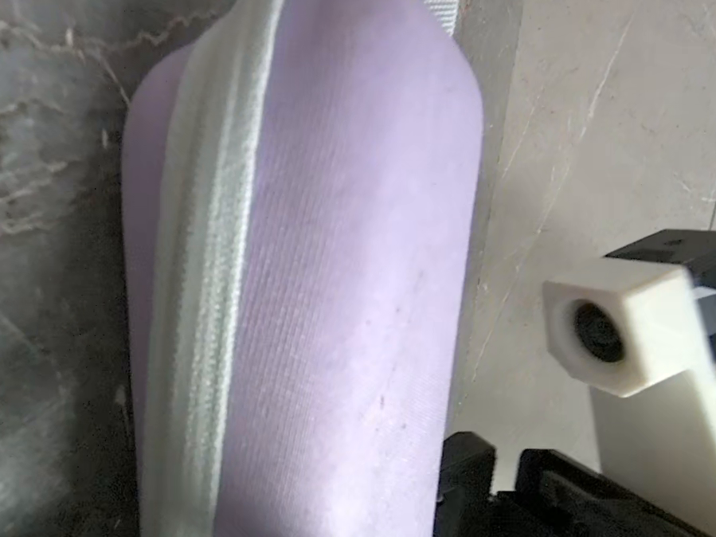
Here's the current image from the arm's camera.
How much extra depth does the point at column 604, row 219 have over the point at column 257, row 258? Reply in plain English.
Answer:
21.2 inches, approximately.
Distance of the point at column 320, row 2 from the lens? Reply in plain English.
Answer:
2.9 inches from the camera.
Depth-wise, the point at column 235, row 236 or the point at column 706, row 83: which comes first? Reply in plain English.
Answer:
The point at column 235, row 236 is in front.
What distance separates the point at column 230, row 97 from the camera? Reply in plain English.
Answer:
Depth: 2.6 inches.
